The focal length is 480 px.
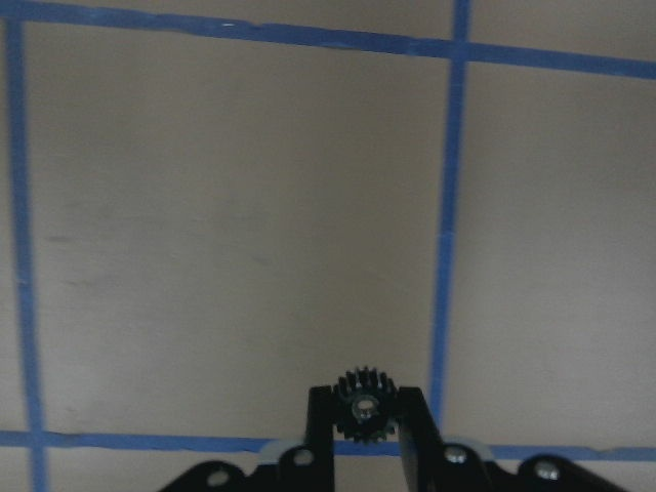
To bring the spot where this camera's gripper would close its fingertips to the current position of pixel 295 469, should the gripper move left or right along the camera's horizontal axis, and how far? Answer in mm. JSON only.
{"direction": "left", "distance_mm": 20}

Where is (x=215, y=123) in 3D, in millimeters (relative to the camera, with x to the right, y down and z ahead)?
(-61, -67, 257)

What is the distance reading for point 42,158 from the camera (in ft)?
0.832

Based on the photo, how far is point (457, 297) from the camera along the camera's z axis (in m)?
0.283

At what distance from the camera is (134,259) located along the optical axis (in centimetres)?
26.6

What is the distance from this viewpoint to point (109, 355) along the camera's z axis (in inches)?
10.81

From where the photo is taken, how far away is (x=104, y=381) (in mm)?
277

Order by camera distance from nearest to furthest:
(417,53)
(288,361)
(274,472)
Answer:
(274,472) → (417,53) → (288,361)

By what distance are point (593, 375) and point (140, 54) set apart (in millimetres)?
325

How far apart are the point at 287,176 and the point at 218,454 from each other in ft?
0.568

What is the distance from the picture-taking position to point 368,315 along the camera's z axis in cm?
28.1

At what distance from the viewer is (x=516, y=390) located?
0.296 metres

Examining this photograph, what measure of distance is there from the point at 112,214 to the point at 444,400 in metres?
0.223

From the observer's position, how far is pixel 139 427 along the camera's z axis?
28.3cm

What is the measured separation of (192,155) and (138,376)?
0.434 feet

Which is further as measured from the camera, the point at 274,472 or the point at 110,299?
the point at 110,299

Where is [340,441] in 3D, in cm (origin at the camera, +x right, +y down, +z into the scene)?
(0.7, 11.9, 29.3)

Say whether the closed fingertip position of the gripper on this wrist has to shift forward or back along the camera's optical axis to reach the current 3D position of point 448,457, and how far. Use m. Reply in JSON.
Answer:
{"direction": "back", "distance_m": 0.049}

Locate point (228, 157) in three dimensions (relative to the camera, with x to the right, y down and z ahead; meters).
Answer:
(-0.055, -0.049, 0.260)

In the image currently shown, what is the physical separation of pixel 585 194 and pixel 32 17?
1.038ft

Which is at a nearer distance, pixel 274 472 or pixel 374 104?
pixel 274 472

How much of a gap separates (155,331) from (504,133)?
22.9cm

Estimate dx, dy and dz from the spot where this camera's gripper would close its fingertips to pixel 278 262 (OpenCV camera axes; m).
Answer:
(-0.041, -0.049, 0.112)

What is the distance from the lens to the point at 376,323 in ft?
0.927

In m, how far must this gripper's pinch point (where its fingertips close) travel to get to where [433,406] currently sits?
0.149

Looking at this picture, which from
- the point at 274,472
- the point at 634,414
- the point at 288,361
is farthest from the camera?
the point at 634,414
